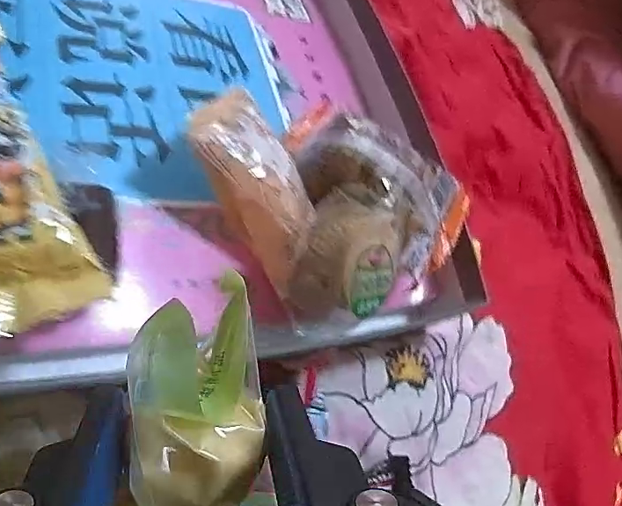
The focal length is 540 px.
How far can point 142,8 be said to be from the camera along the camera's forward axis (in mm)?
212

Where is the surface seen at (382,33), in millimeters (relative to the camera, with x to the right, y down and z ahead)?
(42, -116, 273)

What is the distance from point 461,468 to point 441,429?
23 millimetres

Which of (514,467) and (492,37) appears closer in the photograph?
(514,467)

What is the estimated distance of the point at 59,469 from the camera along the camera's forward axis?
0.077m

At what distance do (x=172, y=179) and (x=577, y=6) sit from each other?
64.4 centimetres

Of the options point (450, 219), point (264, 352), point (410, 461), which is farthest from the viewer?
point (450, 219)

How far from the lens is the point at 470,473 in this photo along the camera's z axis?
0.756 ft

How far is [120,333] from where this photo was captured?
0.154 meters

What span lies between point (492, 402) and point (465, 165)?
151 millimetres

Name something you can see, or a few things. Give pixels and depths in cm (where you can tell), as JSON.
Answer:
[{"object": "pink-and-blue printed sheet", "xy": [125, 55], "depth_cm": 19.5}, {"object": "yellow snack bag", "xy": [10, 204], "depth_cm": 10.9}, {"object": "tan wafer pack", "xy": [252, 178], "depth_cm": 18.0}, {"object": "clear-and-green snack packet", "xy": [191, 424]}]

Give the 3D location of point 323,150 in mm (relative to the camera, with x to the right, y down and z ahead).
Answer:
(5, -39, 209)

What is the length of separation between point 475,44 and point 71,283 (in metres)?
0.437

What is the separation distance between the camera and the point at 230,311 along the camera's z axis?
11.8 cm

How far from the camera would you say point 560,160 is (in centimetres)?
45.1

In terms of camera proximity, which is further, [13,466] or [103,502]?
[13,466]

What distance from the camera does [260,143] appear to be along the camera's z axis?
7.16 inches

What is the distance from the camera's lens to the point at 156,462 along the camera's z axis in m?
0.094
